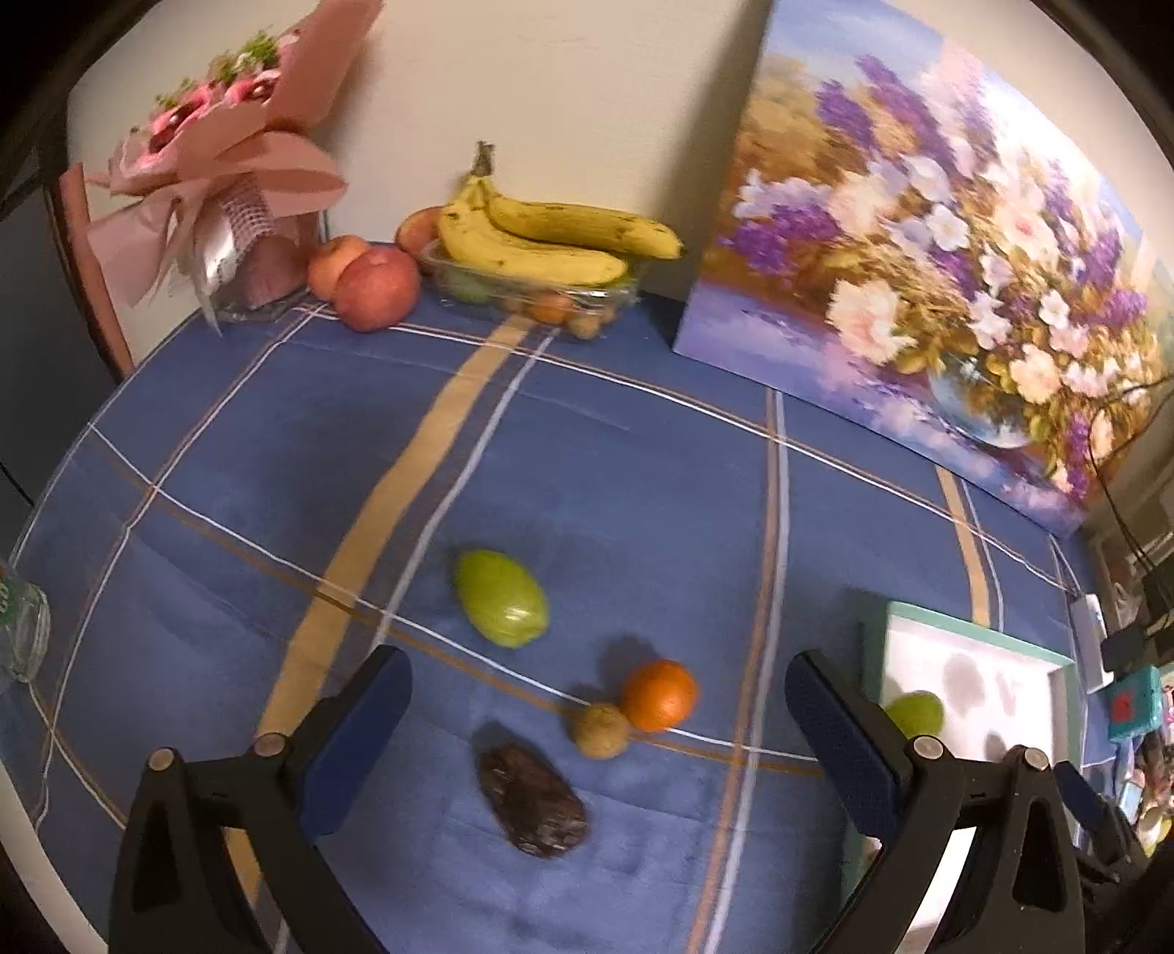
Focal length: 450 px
**How wide is the green fruit at pixel [503, 601], for grasping purposes?**
About 3.5 cm, judging by the image.

**Length of the green fruit at pixel [503, 601]?**
Approximately 4.9 cm.

**Guess how far the green fruit at pixel [503, 601] is from the lens.**
I'd say 19.6 cm.

